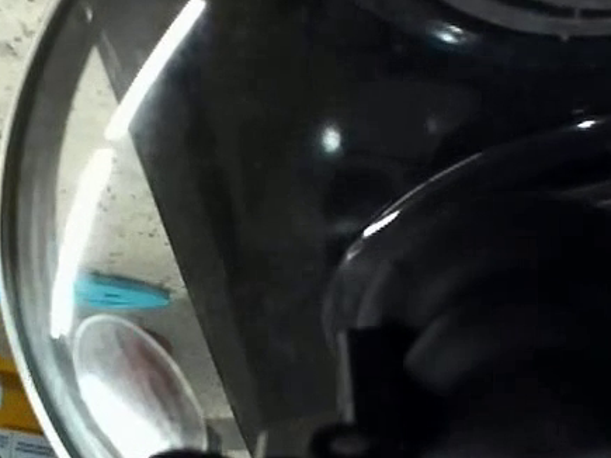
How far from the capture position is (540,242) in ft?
0.522

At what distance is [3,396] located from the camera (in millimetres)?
524

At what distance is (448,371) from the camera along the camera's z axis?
146mm

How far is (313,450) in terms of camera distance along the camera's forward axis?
0.123m

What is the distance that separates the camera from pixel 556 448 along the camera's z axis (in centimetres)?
14.0

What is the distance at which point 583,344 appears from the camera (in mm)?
144
